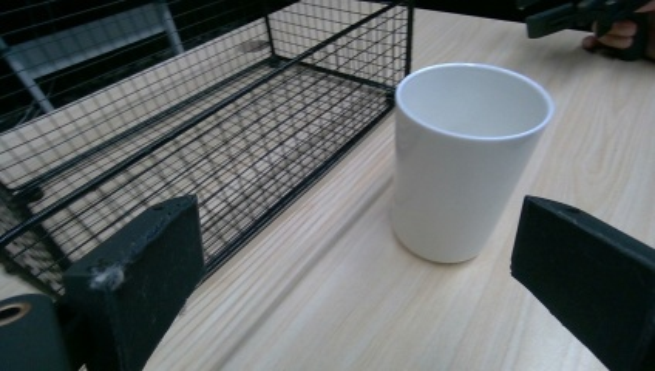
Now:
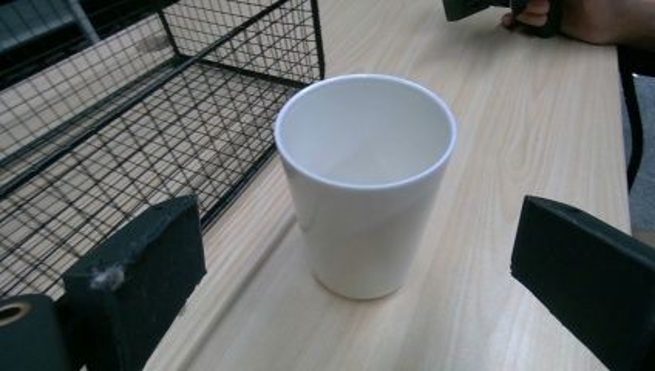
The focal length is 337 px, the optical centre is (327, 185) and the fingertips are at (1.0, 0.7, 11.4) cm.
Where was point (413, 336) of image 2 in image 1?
[486, 299]
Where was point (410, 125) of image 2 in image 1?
[503, 110]
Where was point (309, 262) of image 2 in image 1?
[393, 228]
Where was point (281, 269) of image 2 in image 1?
[367, 232]
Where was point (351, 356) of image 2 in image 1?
[429, 306]
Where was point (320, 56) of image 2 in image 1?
[408, 60]
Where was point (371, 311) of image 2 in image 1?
[448, 274]
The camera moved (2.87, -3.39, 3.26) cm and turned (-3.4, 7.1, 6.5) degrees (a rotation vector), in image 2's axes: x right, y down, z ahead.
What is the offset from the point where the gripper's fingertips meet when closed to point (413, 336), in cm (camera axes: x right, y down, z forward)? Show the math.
In image 1: (486, 299)
Lens distortion: small
With the camera's turn undone = (486, 299) rotated by (3.4, -7.1, -6.5) degrees = (445, 257)
Disparity in y = 257 - 336 = -79 px
Pixels from centre = 257 - 185 = 72 px
Depth = (focal length × move down - pixels from centre × move ahead) / disparity = (337 × (-3.39) - 72 × 3.26) / (-79) = (-1142.43 - 234.72) / (-79) = -1377.15 / (-79) = 17.4 cm
Right of the camera = (x - centre x) × depth / focal length = (413 - 327) × 17.4 / 337 = 4.4 cm
Down from the camera = (y - centre y) × depth / focal length = (336 - 185) × 17.4 / 337 = 7.8 cm
From the fingertips = (right, down, depth) - fingertips = (4.4, 7.8, 17.4) - (1.0, 0.7, 11.4) = (3.4, 7.1, 6.0) cm
Would the fingertips close on that exact spot? no
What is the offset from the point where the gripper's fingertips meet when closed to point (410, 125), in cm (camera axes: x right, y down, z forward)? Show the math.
In image 1: (503, 110)
Lens distortion: small
With the camera's turn undone = (503, 110) rotated by (3.4, -7.1, -6.5) degrees = (445, 77)
Disparity in y = 77 - 125 = -48 px
Pixels from centre = 77 - 185 = -108 px
Depth = (focal length × move down - pixels from centre × move ahead) / disparity = (337 × (-3.39) - (-108) × 3.26) / (-48) = (-1142.43 - (-352.08)) / (-48) = -790.35 / (-48) = 16.5 cm
Right of the camera = (x - centre x) × depth / focal length = (410 - 327) × 16.5 / 337 = 4.1 cm
Down from the camera = (y - centre y) × depth / focal length = (125 - 185) × 16.5 / 337 = -2.9 cm
From the fingertips = (right, down, depth) - fingertips = (4.1, -2.9, 16.5) - (1.0, 0.7, 11.4) = (3.1, -3.6, 5.1) cm
Would the fingertips close on that exact spot? no
